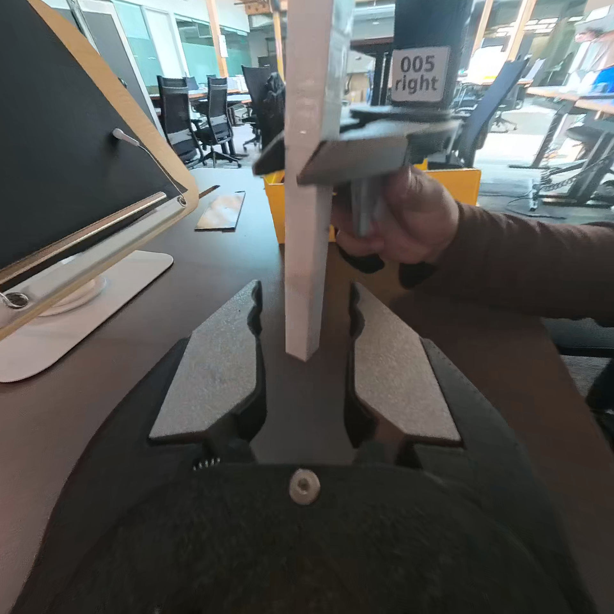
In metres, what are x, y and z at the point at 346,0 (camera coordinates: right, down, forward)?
(0.015, -0.117, 0.098)

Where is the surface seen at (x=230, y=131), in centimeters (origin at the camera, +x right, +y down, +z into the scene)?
(-108.5, -247.9, 363.4)

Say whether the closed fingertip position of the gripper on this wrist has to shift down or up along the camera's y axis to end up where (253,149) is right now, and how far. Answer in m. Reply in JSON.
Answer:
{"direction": "up", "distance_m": 2.743}

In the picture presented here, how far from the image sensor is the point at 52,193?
0.219 metres

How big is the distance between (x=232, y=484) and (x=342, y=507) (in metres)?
0.021

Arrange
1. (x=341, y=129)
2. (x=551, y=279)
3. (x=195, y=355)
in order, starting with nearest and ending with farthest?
(x=195, y=355) → (x=341, y=129) → (x=551, y=279)

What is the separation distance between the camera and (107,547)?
42 millimetres

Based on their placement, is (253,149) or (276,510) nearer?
(276,510)

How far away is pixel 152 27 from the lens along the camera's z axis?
4997 mm

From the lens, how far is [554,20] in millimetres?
4192

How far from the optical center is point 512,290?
0.866 ft

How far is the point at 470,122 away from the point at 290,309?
246.4 centimetres

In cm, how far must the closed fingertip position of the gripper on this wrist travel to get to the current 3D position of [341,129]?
9.4

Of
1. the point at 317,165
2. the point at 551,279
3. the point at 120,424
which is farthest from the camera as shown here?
the point at 551,279

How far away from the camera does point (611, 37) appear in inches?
94.90

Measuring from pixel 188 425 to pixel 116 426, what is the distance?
0.018m

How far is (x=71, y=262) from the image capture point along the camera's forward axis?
203mm

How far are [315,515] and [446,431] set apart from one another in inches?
1.48

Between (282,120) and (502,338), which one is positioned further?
(282,120)

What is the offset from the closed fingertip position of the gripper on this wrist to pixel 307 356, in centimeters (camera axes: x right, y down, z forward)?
(0.1, 4.9, 2.8)

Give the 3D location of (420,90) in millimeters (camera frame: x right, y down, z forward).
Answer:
(84, -160, 191)

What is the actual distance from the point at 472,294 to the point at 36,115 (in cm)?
45.3

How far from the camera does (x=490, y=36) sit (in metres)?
4.654

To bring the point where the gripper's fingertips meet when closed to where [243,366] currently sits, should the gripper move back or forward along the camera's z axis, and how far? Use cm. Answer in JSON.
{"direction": "back", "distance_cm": 7.1}

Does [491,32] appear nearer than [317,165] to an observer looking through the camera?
No

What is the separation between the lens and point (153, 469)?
5.6cm

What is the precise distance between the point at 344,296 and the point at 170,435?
0.867 ft
